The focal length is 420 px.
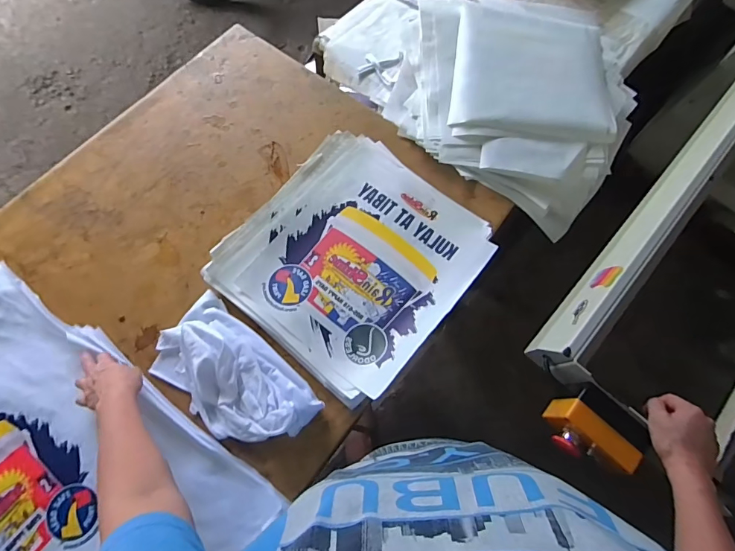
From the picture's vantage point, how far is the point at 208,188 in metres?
0.815

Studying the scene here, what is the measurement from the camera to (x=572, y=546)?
252 millimetres

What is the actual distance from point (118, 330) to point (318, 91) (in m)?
0.616

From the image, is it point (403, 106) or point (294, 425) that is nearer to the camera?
point (294, 425)

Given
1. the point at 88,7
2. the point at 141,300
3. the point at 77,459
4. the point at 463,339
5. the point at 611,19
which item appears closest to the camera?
the point at 77,459

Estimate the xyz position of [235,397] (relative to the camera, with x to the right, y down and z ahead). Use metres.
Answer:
(-0.210, 0.194, 0.665)

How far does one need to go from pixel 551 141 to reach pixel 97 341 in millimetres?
909

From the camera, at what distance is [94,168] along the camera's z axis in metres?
0.811

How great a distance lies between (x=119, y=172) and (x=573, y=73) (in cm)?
95.0

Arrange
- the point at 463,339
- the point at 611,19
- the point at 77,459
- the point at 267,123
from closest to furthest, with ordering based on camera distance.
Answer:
1. the point at 77,459
2. the point at 267,123
3. the point at 611,19
4. the point at 463,339

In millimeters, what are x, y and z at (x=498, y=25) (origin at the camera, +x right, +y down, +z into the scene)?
(281, -536, 896)

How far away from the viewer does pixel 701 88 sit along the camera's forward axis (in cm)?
120.8

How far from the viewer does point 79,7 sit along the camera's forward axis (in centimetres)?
208.0

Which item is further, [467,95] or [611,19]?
[611,19]

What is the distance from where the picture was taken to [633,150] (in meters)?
1.514

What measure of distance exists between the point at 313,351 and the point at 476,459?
367mm

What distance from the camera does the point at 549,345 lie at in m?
0.614

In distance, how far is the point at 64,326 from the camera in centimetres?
69.1

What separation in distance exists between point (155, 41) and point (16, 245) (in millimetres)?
1662

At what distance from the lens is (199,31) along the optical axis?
201.0cm

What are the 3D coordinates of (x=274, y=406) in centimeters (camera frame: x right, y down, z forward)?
(-14.4, 20.2, 64.6)

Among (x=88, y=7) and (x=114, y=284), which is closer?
(x=114, y=284)

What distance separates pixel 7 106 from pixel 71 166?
153.7 centimetres
